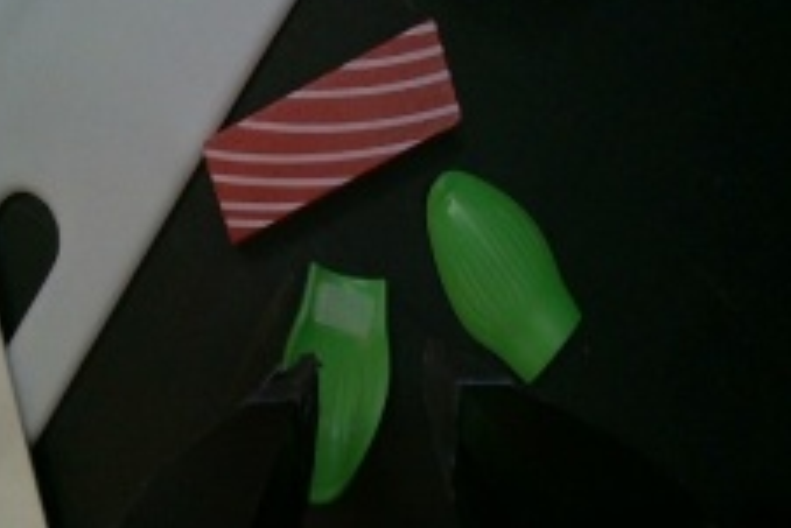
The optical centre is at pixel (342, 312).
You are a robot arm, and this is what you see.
Operator: pos of the white strip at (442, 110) relative to cam, x right, y down, z forward, in centimeters
Robot: (3.0, -4.5, 16.4)
